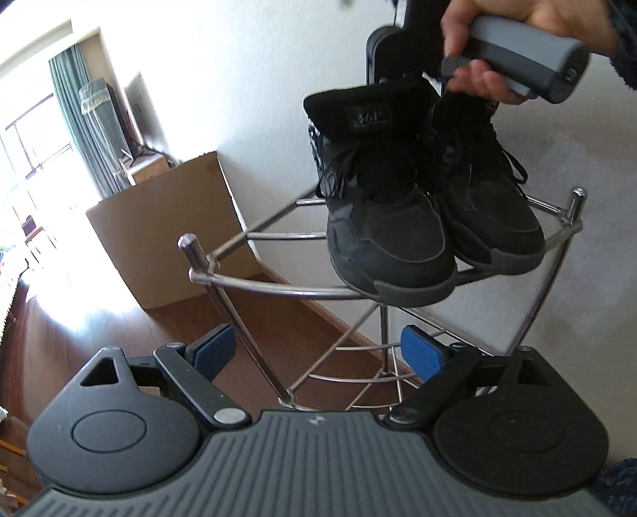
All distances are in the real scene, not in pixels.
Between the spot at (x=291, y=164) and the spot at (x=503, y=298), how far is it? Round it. 59 cm
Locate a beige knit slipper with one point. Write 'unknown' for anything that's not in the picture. unknown
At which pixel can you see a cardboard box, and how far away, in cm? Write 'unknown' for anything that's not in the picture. (x=167, y=234), 130 cm
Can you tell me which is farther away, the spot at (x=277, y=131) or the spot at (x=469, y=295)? The spot at (x=277, y=131)
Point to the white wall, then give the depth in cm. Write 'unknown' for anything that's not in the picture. (x=247, y=79), 66 cm
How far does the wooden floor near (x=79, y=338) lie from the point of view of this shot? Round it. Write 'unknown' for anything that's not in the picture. 142 cm
